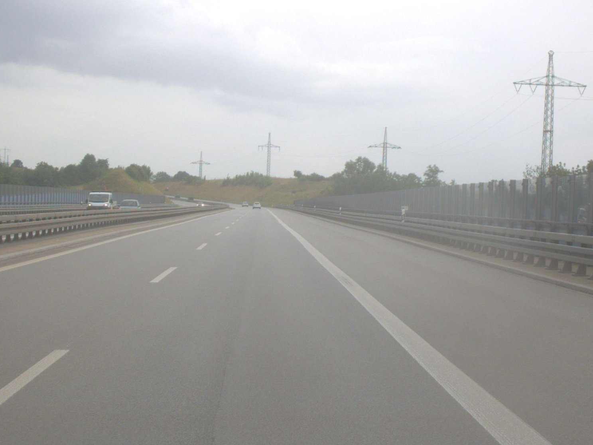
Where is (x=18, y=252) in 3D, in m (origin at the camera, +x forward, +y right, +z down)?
(34.27, -7.00, 0.74)

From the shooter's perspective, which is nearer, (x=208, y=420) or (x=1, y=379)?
(x=208, y=420)

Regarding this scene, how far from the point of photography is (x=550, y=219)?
124ft

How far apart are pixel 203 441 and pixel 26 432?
1211mm

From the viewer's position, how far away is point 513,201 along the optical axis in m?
43.9

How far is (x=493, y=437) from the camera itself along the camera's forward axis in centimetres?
881

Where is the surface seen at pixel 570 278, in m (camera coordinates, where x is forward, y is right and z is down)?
(26.39, 5.26, 1.07)

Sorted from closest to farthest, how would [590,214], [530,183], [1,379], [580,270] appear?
[1,379], [580,270], [590,214], [530,183]

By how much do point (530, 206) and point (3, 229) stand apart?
16067 millimetres

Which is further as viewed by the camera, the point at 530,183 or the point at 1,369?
the point at 530,183

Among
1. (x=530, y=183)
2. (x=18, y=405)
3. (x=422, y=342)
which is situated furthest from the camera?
(x=530, y=183)

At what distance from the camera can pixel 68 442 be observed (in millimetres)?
8485

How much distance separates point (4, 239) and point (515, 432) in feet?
99.7

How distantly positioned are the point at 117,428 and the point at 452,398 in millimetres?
2862

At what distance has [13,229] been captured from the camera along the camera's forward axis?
37.4 m

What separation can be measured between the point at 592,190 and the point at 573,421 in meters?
24.6

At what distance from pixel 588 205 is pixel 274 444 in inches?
1049

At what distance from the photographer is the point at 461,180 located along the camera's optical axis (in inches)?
2197

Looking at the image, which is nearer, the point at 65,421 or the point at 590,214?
the point at 65,421

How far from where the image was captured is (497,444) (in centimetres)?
860

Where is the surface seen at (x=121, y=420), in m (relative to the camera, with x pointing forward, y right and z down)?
(9.37, -1.20, 1.35)

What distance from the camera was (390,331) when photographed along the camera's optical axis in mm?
15759

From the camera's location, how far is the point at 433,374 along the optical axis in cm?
1202
